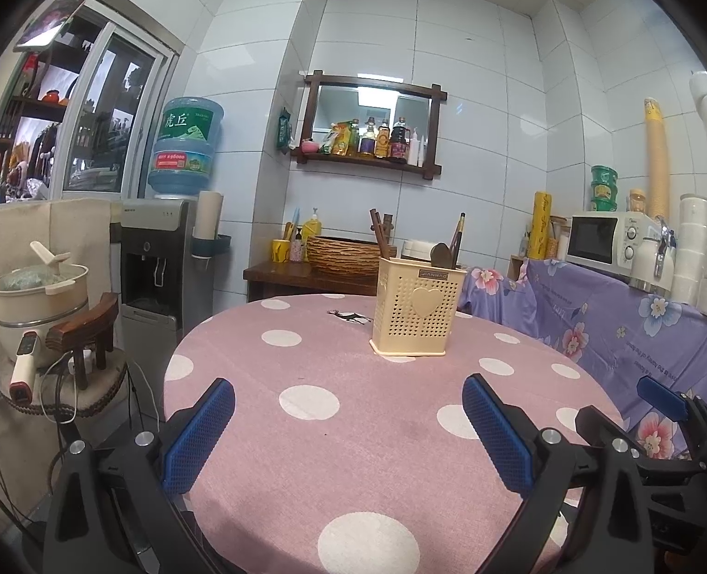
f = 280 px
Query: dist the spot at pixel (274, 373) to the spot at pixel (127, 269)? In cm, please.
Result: 90.4
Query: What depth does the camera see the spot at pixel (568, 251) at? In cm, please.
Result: 102.5
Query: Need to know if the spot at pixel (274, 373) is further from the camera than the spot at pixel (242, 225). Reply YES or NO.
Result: NO.
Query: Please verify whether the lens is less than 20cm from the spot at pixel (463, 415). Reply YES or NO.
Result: NO.
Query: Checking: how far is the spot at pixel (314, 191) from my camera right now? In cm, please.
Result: 141.5
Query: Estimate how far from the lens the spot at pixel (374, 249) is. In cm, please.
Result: 105.7
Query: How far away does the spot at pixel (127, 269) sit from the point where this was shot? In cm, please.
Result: 82.0
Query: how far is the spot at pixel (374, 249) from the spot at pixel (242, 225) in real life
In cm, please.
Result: 54.1
